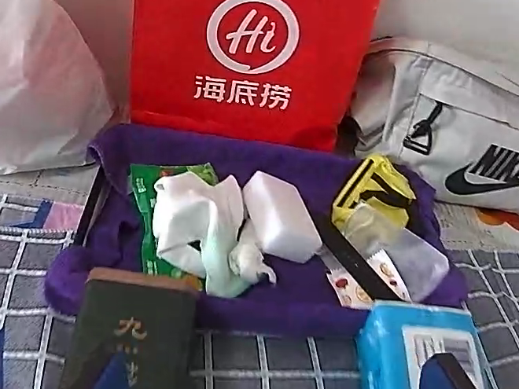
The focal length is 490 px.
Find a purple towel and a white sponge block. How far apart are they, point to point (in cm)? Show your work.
Purple towel: pixel (296, 306), depth ≈ 37.0 cm
White sponge block: pixel (279, 214), depth ≈ 42.5 cm
Difference in the image plane ≈ 7.4 cm
Depth difference = 42.5 - 37.0 = 5.5 cm
Straight-line distance = √(difference in the image plane² + depth difference²) = √(7.4² + 5.5²) = 9.2 cm
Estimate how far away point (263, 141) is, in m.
0.512
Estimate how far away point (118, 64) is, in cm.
53.0
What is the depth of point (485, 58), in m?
0.591
